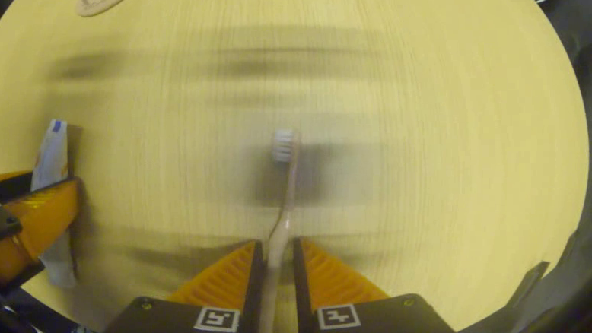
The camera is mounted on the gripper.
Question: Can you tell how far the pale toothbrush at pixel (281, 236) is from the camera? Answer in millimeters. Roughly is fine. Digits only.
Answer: 145

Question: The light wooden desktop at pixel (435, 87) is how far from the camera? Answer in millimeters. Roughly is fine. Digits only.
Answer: 155

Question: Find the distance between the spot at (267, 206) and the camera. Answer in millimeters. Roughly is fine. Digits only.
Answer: 147

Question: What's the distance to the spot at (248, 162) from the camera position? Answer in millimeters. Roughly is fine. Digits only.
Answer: 146

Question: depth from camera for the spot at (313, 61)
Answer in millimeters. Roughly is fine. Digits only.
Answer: 148

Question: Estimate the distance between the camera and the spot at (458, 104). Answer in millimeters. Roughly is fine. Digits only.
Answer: 157

